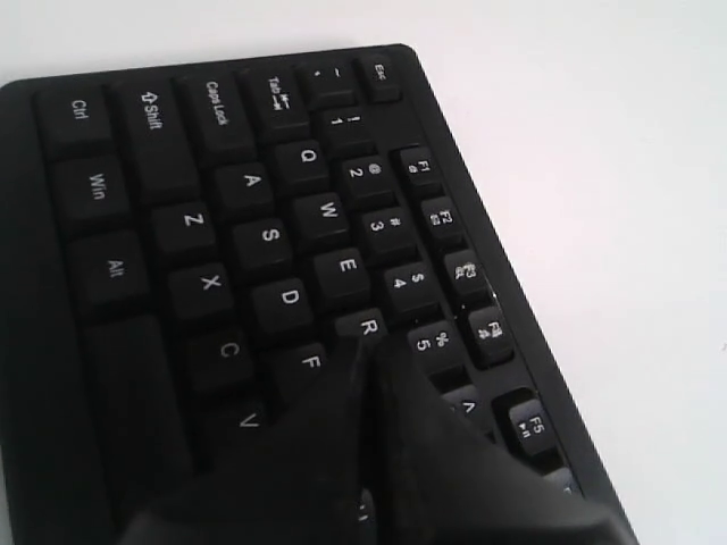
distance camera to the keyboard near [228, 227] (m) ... 0.158
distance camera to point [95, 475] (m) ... 0.129
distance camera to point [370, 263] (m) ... 0.167
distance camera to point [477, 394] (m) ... 0.158
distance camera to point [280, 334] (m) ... 0.150
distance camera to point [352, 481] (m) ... 0.063
